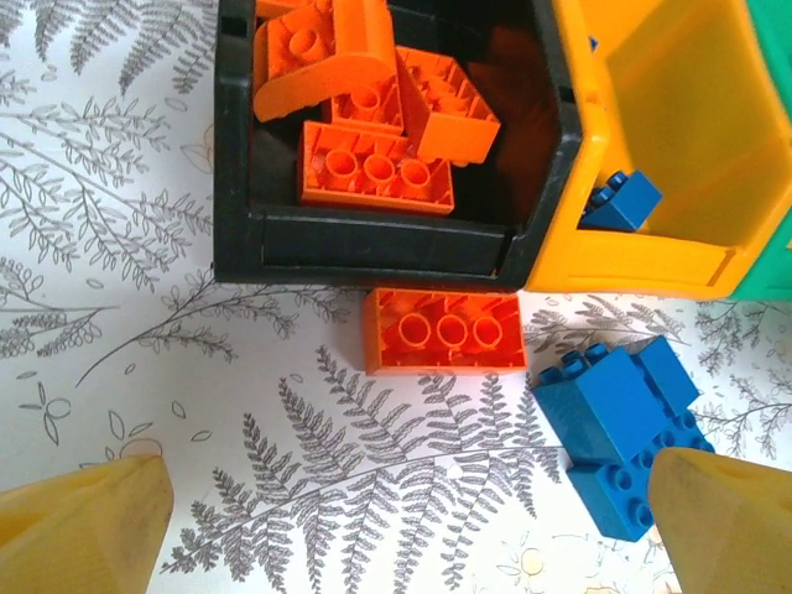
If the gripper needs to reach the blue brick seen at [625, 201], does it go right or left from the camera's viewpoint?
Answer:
right
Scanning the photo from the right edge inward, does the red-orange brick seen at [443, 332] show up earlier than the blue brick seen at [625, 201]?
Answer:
no
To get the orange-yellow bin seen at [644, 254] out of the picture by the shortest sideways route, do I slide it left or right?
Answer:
right
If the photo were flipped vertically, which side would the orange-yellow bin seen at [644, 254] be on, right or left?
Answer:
right
